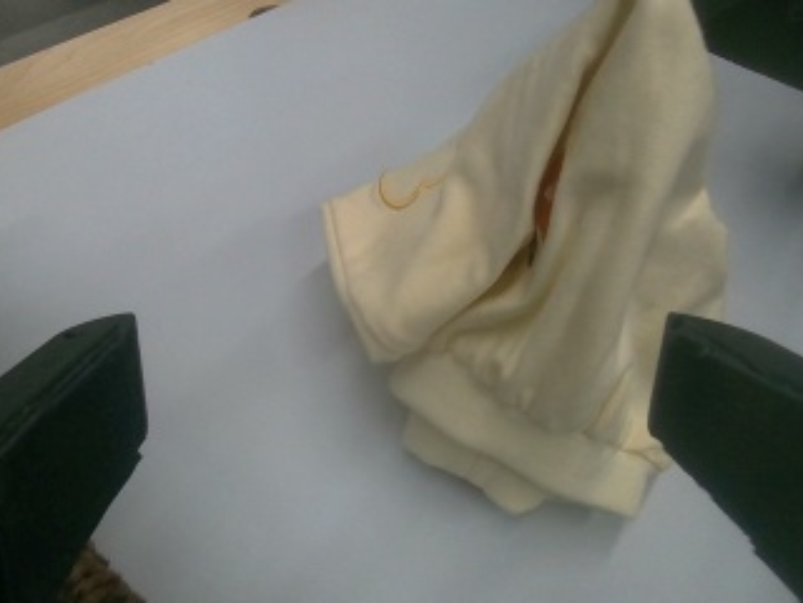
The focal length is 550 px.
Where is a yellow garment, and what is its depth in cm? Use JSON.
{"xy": [543, 275], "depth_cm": 18.2}
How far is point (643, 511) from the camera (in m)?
0.25
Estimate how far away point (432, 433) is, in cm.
23.6
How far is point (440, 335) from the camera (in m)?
0.22
